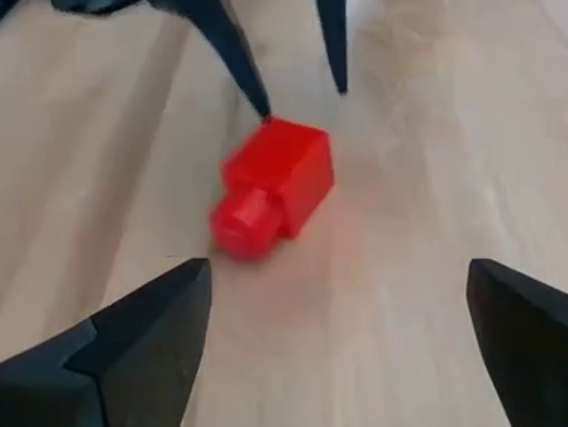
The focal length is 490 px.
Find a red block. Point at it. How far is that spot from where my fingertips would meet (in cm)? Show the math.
Where the fingertips would meet: pixel (341, 276), depth ≈ 10.9 cm
Red block: pixel (277, 173), depth ≈ 19.2 cm
Ahead = object depth − fingertip depth = 19.2 − 10.9 = 8.3 cm
Right of the fingertips ≈ -1.7 cm
Down from the fingertips ≈ -2.6 cm
Distance = √(ahead² + right² + down²) = √(8.3² + (-1.7)² + (-2.6)²) = 8.9 cm
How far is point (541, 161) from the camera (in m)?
0.217
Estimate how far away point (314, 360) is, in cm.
17.1
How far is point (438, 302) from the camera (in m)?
0.179
